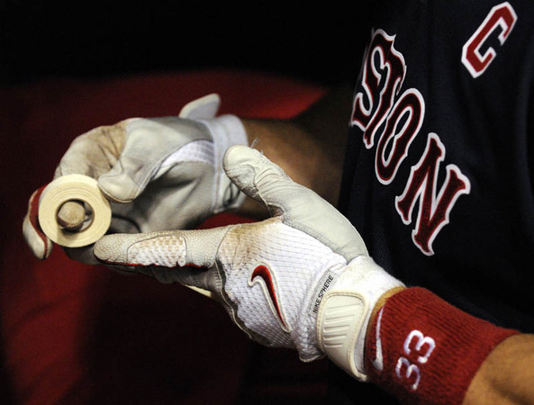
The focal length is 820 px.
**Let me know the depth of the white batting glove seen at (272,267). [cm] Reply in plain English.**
The z-distance from the camera to the white batting glove seen at (272,267) is 62 cm.

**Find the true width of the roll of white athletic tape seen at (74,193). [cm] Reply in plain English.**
For the roll of white athletic tape seen at (74,193), the width is 6 cm.

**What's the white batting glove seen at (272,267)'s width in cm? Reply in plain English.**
The breadth of the white batting glove seen at (272,267) is about 12 cm.

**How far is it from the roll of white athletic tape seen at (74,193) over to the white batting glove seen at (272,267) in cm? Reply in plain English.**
The distance from the roll of white athletic tape seen at (74,193) to the white batting glove seen at (272,267) is 17 cm.

